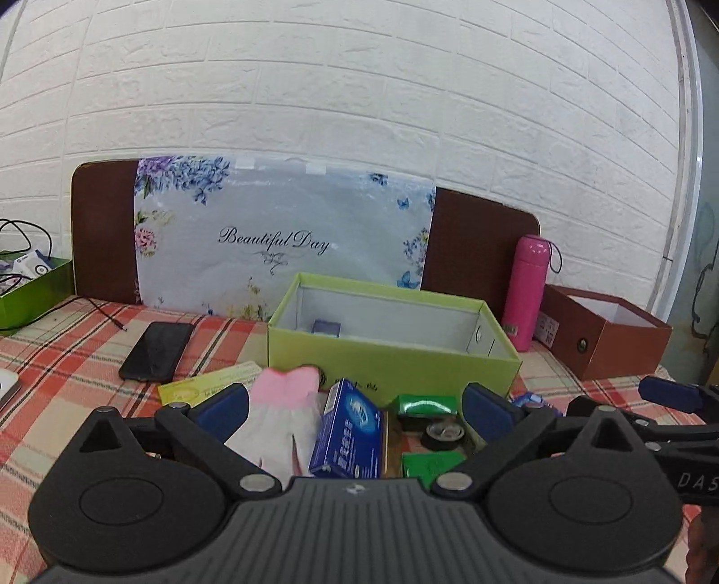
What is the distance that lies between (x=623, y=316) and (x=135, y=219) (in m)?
1.021

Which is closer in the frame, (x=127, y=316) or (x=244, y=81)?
(x=244, y=81)

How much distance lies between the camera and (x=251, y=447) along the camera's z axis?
0.235 metres

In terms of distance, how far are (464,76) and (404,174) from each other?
0.208m

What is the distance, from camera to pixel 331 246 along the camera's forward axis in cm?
50.5

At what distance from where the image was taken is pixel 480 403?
115mm

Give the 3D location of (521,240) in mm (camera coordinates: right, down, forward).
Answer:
(278, -106, 500)

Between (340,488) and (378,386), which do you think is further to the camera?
(378,386)

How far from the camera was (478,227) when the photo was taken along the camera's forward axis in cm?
51.4

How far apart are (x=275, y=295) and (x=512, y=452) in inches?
19.32

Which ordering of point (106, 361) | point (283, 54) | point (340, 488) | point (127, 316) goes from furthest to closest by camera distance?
point (127, 316), point (283, 54), point (106, 361), point (340, 488)

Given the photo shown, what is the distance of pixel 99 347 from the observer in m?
0.362

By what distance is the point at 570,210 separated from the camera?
53.6 cm

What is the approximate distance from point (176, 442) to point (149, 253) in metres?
0.512

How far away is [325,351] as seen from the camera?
0.336 m

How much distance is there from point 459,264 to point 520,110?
1.002 ft

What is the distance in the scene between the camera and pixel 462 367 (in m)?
0.334

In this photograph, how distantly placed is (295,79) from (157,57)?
0.841ft

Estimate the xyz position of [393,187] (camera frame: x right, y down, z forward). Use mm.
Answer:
(58, -175, 480)

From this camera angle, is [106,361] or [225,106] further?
[225,106]

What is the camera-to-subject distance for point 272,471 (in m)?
0.223

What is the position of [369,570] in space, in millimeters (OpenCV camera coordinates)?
(2, 40, 38)

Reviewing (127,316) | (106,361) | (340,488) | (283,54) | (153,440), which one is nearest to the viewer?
(340,488)
